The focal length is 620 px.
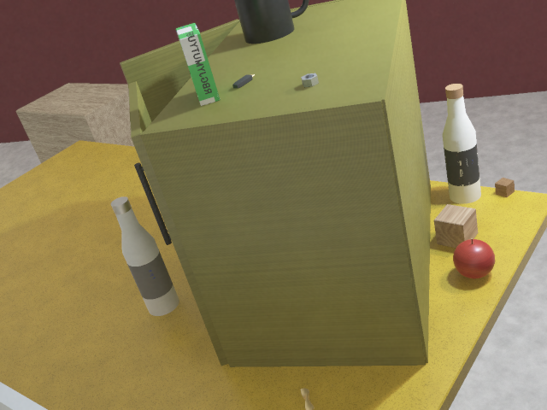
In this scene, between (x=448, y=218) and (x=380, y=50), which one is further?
(x=448, y=218)

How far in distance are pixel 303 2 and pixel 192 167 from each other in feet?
1.32

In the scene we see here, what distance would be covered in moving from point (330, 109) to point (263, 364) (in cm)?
44.4

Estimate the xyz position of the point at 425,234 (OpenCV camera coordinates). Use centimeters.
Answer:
(25.5, 4.9, 104.3)

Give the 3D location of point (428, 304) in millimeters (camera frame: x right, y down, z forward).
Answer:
(246, 158, 985)

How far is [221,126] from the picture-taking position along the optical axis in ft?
2.45

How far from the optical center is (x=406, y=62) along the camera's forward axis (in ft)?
3.27

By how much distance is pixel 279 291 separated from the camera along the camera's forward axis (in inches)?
34.31

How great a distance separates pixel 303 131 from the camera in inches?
28.64

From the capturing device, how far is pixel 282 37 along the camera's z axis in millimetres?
1003

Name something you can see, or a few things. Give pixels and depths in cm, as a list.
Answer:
- nut (309, 79): 77.4 cm
- bottle (144, 261): 107.9 cm
- cube (455, 225): 106.9 cm

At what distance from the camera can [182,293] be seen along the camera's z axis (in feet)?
3.88

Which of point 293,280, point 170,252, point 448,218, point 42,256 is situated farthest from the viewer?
point 42,256

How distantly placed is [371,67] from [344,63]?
0.164 ft

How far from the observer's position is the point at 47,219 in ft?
5.27

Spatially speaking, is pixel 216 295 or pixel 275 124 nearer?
pixel 275 124

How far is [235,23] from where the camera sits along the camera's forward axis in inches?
46.35

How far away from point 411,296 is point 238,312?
25.1cm
